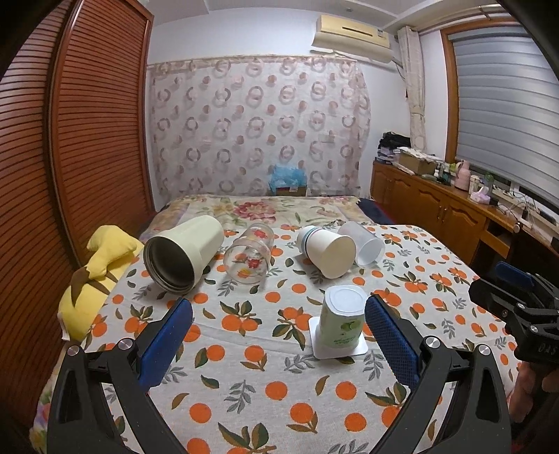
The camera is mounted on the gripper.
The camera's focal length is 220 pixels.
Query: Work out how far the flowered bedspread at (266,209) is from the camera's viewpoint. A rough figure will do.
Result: 136 centimeters
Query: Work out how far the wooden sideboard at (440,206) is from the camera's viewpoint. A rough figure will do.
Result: 127 centimeters
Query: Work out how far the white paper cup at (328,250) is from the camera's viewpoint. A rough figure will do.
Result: 30 centimeters
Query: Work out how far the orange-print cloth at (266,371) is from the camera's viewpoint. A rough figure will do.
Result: 19 centimeters
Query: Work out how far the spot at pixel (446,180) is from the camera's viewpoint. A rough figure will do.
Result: 142 centimeters
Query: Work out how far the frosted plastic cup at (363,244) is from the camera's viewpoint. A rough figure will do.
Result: 33 centimeters
